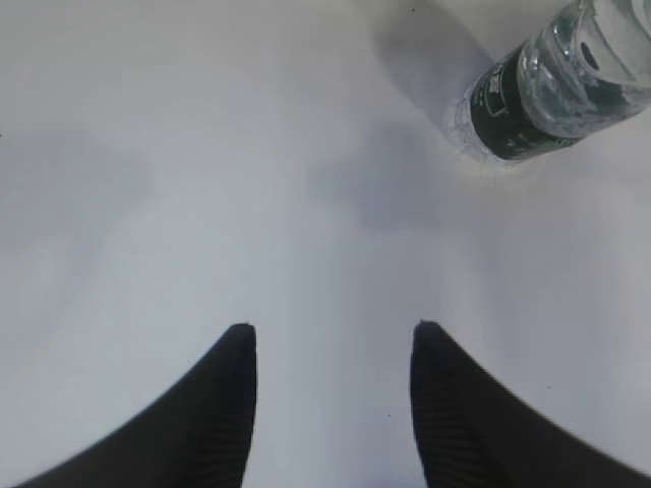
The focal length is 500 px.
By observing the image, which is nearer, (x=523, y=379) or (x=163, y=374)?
(x=163, y=374)

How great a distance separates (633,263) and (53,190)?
0.357 m

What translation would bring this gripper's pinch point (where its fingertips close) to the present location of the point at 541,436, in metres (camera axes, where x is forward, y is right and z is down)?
(-0.048, 0.029, -0.002)

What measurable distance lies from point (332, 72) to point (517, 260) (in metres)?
0.165

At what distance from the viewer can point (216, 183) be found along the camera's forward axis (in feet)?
0.961

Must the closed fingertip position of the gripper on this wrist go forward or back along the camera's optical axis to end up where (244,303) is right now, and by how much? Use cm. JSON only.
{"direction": "forward", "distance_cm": 17.1}

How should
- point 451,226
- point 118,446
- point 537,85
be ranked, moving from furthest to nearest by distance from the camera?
point 451,226 > point 537,85 > point 118,446

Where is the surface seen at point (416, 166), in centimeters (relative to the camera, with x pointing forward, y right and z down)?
(31.1, 5.6, -3.8)

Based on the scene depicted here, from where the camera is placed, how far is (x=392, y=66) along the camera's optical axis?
31.2 cm

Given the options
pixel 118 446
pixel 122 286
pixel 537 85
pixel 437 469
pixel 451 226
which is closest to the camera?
pixel 118 446

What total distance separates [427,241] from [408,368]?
78mm

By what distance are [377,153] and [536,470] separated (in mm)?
256

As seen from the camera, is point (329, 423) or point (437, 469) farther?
point (329, 423)

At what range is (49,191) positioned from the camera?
28.0 cm

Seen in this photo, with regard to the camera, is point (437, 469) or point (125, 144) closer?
point (437, 469)

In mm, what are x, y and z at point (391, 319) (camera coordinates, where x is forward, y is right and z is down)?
(303, 40, 56)

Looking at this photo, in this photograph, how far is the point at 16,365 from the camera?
0.273 meters

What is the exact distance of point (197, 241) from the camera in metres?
0.290

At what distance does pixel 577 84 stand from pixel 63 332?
0.283m

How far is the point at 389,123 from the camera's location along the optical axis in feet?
1.016

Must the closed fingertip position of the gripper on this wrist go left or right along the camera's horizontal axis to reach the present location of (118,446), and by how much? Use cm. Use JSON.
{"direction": "left", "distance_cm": 3.1}

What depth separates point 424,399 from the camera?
106 millimetres

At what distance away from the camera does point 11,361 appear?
0.272 m

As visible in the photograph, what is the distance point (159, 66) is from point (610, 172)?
0.953 feet

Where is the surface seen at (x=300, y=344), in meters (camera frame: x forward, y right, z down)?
(0.295, -0.015, 0.069)

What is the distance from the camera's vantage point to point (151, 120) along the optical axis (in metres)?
0.290

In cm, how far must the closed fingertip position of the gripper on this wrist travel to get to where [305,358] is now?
18.0
